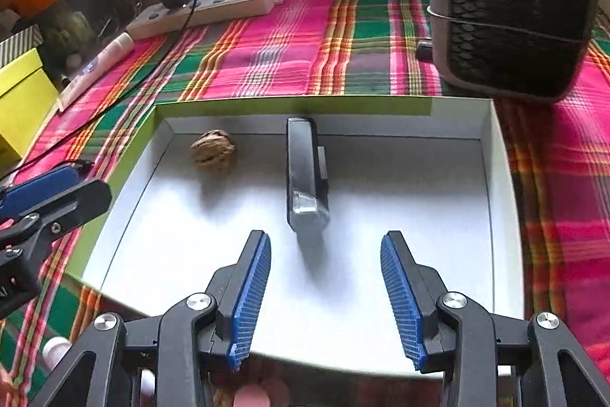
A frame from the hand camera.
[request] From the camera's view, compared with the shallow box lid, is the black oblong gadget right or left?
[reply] left
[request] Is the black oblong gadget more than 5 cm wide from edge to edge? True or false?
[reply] False.
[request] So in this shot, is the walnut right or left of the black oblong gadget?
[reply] left
